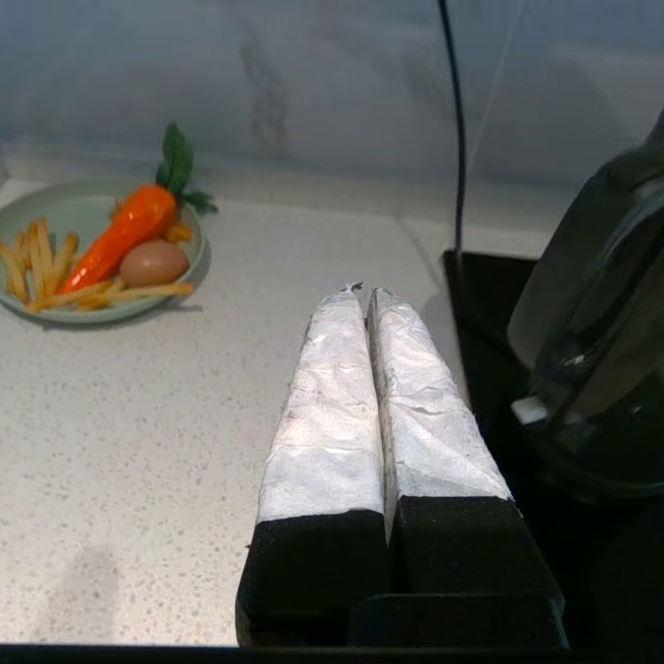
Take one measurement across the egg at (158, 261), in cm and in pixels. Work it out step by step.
True size ≈ 5.6 cm
Opposite edges: (120, 266), (187, 258)
Size in the image = √((187 − 120)² + (266 − 258)²) = 67 px
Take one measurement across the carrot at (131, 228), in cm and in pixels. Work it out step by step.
True size ≈ 13.4 cm
Opposite edges: (67, 293), (168, 191)
Size in the image = √((168 − 67)² + (293 − 191)²) = 144 px
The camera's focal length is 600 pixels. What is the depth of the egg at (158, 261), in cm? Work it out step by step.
Depth = focal length × true size ÷ size in the image = 600 × 5.6 ÷ 67 = 50.1 cm
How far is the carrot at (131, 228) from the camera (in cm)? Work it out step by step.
Depth = focal length × true size ÷ size in the image = 600 × 13.4 ÷ 144 = 55.8 cm
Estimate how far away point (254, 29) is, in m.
0.538
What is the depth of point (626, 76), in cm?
56.0
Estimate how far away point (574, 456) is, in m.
0.425
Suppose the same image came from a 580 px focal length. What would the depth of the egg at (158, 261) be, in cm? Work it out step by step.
Depth = focal length × true size ÷ size in the image = 580 × 5.6 ÷ 67 = 48.5 cm
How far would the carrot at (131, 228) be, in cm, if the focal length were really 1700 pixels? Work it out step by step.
Depth = focal length × true size ÷ size in the image = 1700 × 13.4 ÷ 144 = 158.2 cm
